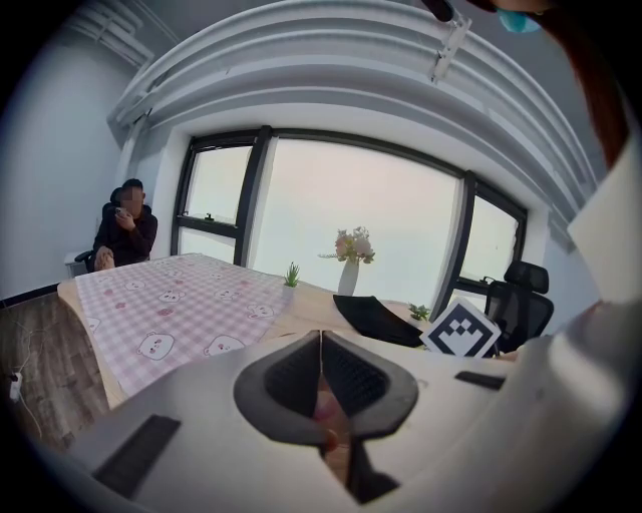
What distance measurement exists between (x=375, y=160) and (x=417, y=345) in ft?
3.893

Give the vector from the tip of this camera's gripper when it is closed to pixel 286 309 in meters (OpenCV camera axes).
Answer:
(-0.127, 0.132, 0.397)

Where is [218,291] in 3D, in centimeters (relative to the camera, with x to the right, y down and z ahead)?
(-38.5, 13.2, 50.1)

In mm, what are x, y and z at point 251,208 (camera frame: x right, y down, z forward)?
(-546, -374, 1108)

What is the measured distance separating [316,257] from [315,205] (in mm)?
391

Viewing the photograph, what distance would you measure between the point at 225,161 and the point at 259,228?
0.750 m

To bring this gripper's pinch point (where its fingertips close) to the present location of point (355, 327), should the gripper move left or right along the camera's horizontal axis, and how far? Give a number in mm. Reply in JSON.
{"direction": "right", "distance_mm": 108}

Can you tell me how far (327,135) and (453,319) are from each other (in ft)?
4.266

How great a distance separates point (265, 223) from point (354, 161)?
0.857 m

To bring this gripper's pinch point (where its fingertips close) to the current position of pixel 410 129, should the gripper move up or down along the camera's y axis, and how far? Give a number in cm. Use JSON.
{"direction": "up", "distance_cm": 84.9}

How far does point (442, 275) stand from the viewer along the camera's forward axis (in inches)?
39.93

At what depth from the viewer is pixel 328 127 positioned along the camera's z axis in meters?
0.923

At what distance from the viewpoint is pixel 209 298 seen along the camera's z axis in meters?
0.439

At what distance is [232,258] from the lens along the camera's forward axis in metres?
1.223

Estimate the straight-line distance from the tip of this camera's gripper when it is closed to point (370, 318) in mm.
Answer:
505

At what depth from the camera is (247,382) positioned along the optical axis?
0.159ft

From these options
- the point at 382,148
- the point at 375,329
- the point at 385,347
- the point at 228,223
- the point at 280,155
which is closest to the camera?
the point at 385,347

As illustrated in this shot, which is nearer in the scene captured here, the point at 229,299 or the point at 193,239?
the point at 229,299

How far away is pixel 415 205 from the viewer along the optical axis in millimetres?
1014

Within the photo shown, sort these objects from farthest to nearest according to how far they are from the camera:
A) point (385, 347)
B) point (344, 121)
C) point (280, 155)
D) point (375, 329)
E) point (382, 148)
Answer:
point (280, 155), point (382, 148), point (344, 121), point (375, 329), point (385, 347)

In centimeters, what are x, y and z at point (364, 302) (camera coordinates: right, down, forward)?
(19.8, 20.8, 65.3)

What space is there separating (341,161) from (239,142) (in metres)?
0.917

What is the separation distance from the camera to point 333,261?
114.8cm

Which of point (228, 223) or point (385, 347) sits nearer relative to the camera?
point (385, 347)

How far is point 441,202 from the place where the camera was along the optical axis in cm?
98.0

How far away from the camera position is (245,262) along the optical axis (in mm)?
1186

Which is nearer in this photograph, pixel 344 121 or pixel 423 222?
pixel 344 121
